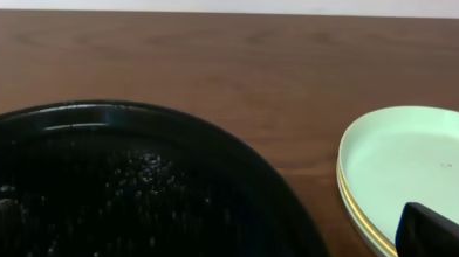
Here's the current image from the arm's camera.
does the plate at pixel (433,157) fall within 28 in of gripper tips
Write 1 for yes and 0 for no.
1

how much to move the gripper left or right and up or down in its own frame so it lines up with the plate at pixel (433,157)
right: 7.5 in, down: 4.2 in

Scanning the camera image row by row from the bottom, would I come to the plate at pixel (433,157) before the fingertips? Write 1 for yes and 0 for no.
0

